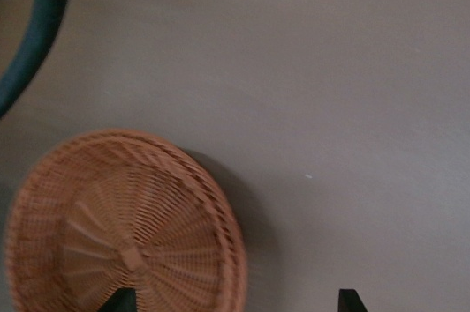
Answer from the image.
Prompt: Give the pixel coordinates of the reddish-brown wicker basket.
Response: (122,249)

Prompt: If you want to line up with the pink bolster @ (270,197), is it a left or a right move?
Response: I can't spot any pink bolster.

